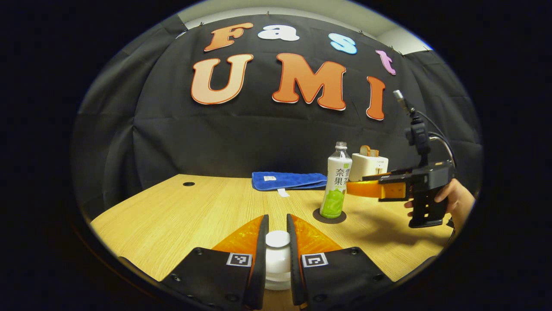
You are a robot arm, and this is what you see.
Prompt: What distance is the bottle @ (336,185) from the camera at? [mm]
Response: 303

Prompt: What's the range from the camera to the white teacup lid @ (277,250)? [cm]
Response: 8.8

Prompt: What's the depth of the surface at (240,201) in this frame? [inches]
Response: 16.9

